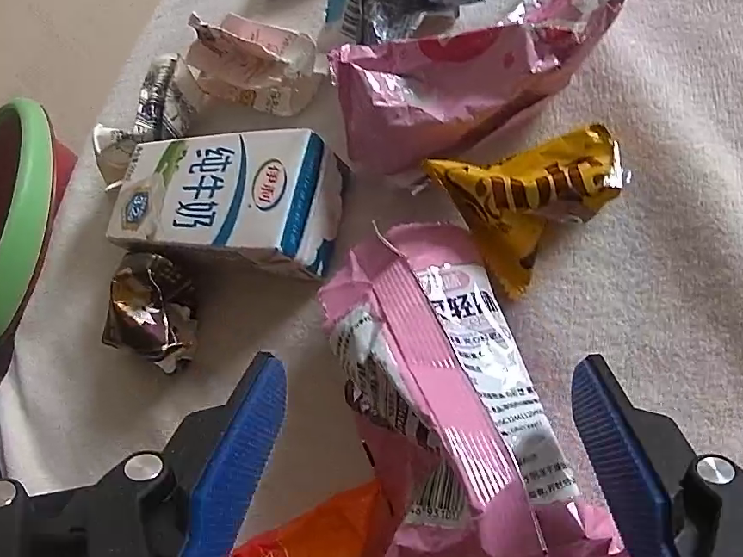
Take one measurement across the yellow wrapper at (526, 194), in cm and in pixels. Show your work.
Physical span ≈ 5.6 cm
Edges: (470, 230), (615, 140)
Span in pixels = √((615 - 470)² + (230 - 140)²) = 171 px
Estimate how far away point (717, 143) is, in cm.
18.0
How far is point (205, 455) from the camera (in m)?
0.079
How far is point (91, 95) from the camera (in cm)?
56.3
